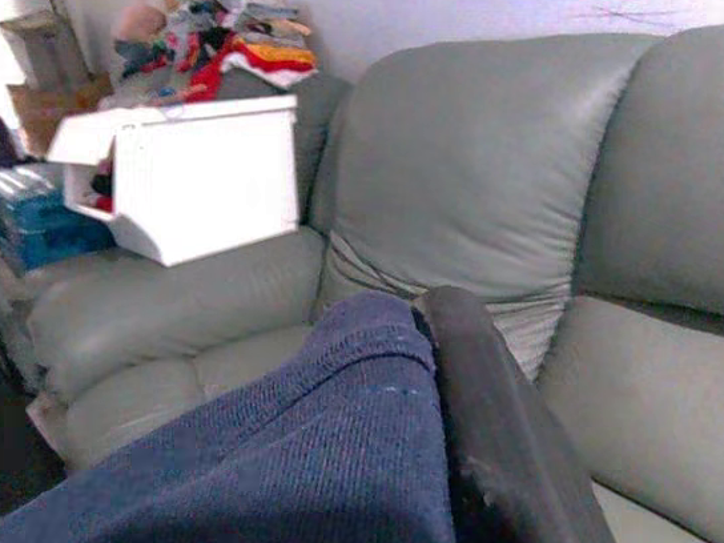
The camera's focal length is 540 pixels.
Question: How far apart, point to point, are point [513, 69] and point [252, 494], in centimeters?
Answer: Approximately 81.4 centimeters

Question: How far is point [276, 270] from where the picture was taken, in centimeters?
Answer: Approximately 103.9 centimeters

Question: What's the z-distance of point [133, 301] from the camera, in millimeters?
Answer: Approximately 903 millimeters

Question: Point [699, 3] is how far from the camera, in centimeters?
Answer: Approximately 75.4 centimeters

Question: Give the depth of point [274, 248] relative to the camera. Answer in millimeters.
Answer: Approximately 1071 millimeters

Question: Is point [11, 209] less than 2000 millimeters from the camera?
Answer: Yep

